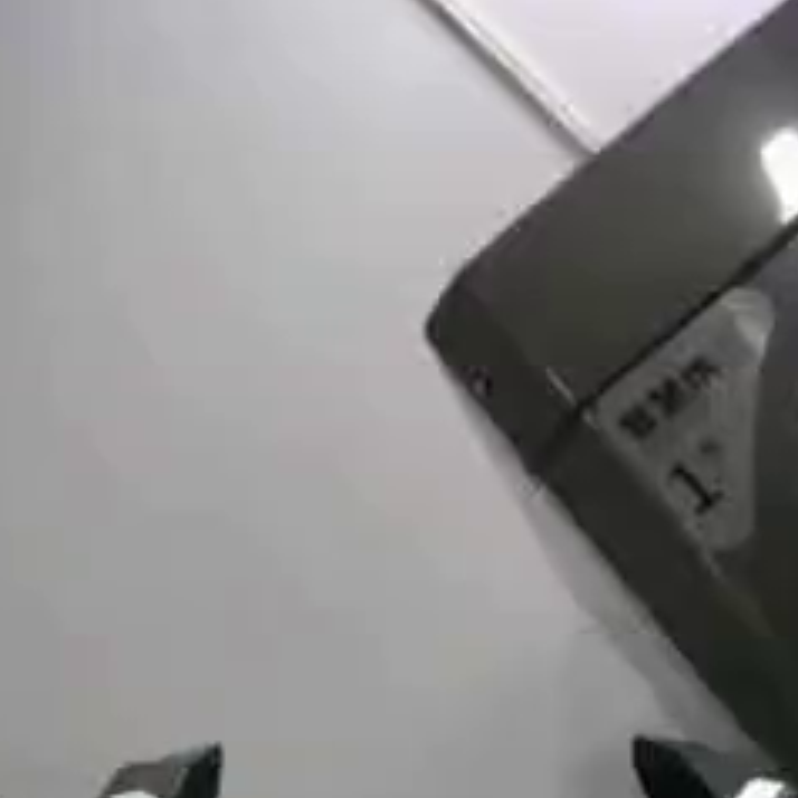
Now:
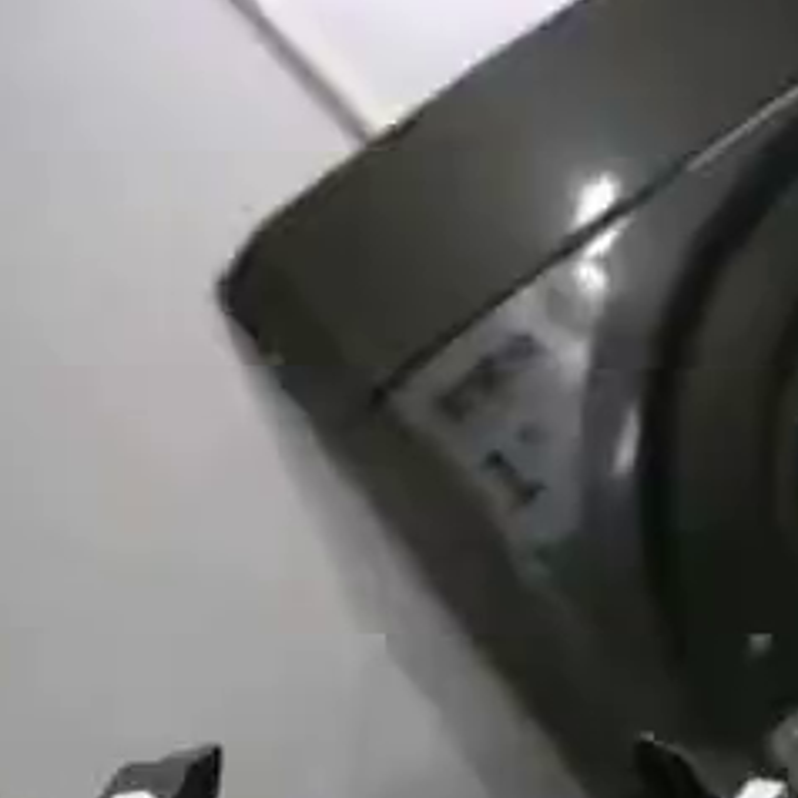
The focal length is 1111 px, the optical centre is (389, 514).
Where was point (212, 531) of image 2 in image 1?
[428, 514]
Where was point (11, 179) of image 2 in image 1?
[229, 195]
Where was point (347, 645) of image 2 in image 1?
[558, 617]
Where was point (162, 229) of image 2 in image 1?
[368, 231]
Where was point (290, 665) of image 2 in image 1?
[505, 637]
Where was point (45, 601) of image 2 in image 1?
[280, 583]
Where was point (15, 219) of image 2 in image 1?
[234, 232]
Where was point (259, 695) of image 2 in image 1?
[478, 666]
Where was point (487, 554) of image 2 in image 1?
[675, 556]
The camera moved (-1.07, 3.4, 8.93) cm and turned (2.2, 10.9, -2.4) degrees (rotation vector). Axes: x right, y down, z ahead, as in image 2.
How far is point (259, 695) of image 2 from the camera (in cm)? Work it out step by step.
Same point in image 1: (478, 666)
Lens distortion: small
With the camera's turn undone = (478, 666) rotated by (-2.2, -10.9, 2.4) degrees = (258, 710)
Disparity in y = 710 − 695 = 15 px
Pixels from centre = 710 − 514 = 196 px
Depth = (focal length × move down − pixels from centre × move ahead) / disparity = (1111 × 3.4 − 196 × 8.93) / 15 = (3777.4 − 1750.28) / 15 = 2027.12 / 15 = 135.1 cm
